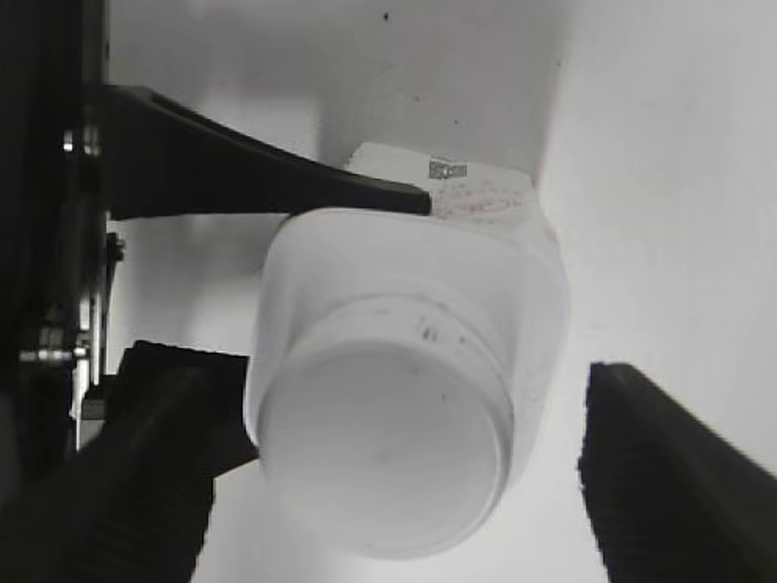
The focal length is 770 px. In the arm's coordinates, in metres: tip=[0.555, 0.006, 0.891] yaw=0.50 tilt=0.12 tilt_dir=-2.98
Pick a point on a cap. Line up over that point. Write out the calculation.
Cap: at (381, 456)
Where the gripper would land: (400, 424)
Offset right in the picture ≈ -0.002 m
Offset up in the picture ≈ 0.001 m
Picture right, in the arm's axes = (cos(yaw), sin(yaw)) = (cos(0.50), sin(0.50)) = (0.878, 0.479)
Picture up, in the arm's axes = (-sin(yaw), cos(yaw)) = (-0.479, 0.878)
Move = offset right · picture right + offset up · picture up = -0.002 · (0.878, 0.479) + 0.001 · (-0.479, 0.878) = (-0.002, 0.000) m
Target = tip + move = (0.555, 0.006) + (-0.002, 0.000) = (0.553, 0.006) m
Length of the move = √((-0.002)² + 0.000²) = 0.002 m
Lined up before the move (within 0.02 m)? 0.002 < 0.02, so yes
